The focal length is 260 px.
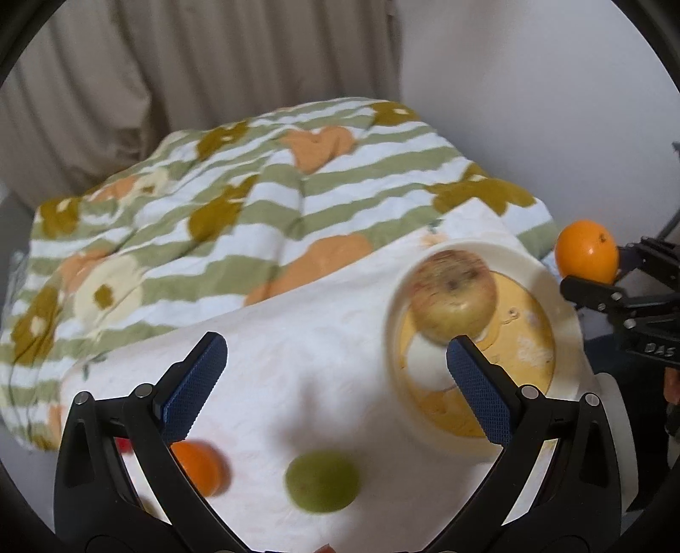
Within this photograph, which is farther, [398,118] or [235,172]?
[398,118]

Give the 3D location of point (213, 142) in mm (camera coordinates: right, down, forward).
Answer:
(-467, -441, 831)

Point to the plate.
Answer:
[565, 311]

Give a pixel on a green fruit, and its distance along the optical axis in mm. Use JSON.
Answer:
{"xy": [322, 481], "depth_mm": 119}

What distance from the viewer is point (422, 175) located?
62.0 centimetres

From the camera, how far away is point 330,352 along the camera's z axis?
21.5cm

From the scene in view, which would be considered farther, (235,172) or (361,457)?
(235,172)

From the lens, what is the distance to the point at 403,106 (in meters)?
0.891

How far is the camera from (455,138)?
0.858m

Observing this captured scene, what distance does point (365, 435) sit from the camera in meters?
0.171

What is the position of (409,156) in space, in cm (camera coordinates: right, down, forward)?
(19.6, -28.5, 66.1)

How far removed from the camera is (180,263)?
0.523 m

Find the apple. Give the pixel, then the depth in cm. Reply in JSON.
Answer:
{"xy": [453, 294], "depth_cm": 16.7}

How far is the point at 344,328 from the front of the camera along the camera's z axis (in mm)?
227

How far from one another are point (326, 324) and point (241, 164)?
649 mm

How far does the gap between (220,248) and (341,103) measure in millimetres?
832

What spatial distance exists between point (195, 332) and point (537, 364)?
1.128ft

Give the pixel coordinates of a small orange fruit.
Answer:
(200, 468)

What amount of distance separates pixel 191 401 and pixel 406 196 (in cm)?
52.1

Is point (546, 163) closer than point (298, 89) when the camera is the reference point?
Yes

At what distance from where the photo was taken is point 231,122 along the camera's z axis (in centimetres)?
102.8

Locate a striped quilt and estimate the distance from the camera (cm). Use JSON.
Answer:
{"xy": [255, 204], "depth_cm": 51.6}
